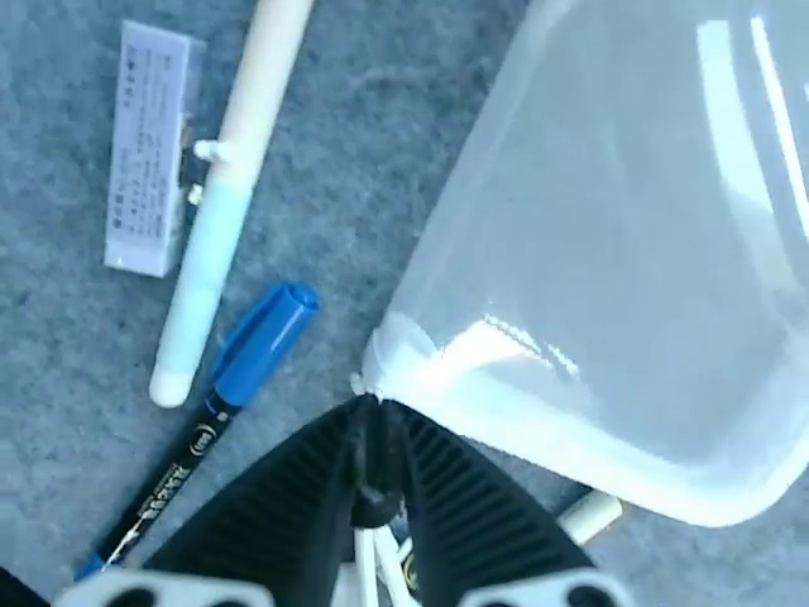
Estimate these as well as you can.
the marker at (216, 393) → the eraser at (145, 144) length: 7.2cm
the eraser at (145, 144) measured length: 6.0cm
